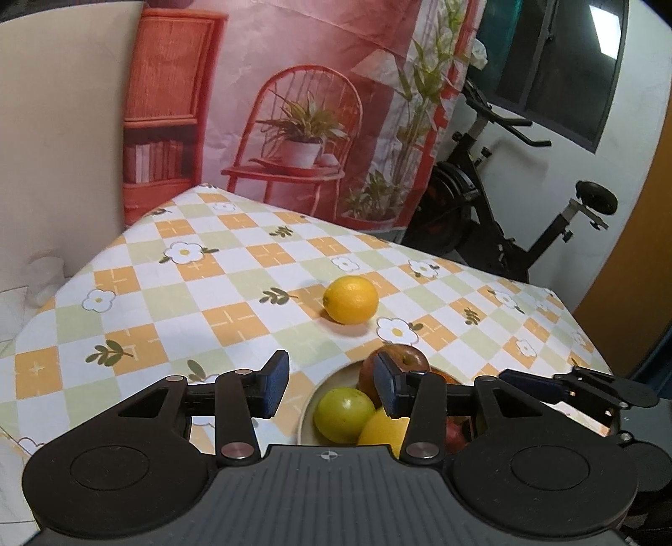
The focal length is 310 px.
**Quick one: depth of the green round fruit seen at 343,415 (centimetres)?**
22

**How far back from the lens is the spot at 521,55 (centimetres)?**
120

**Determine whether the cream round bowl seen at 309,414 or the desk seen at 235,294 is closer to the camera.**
cream round bowl

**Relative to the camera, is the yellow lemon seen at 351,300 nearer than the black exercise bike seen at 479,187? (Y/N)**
Y

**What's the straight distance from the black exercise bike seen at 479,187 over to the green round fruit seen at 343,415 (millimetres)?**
1370

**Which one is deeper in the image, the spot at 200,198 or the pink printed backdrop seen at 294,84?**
pink printed backdrop seen at 294,84

